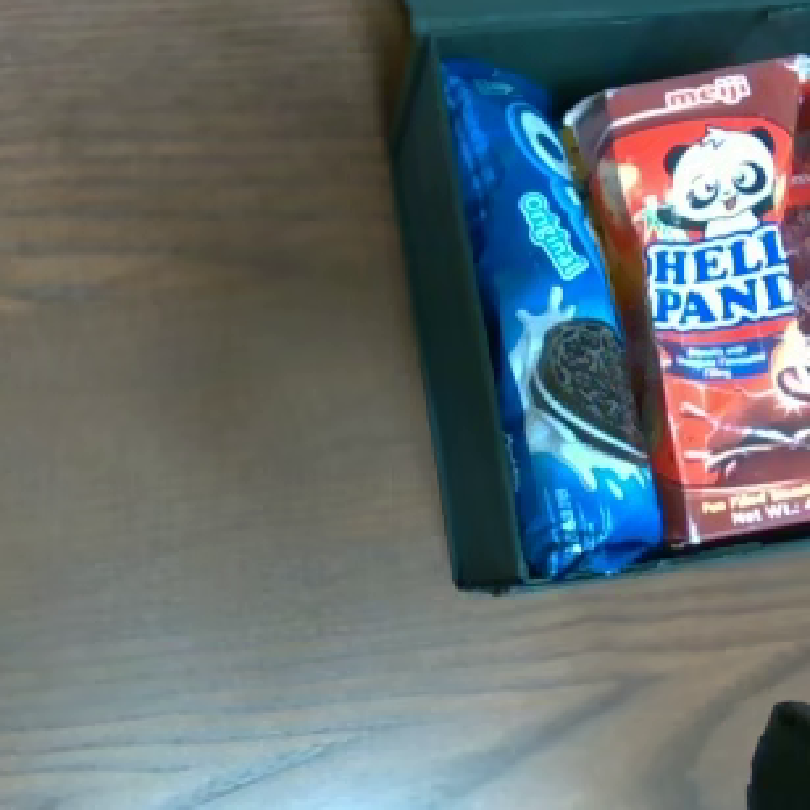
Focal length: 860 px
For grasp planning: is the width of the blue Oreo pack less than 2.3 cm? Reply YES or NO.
NO
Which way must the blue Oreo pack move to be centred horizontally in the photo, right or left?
Left
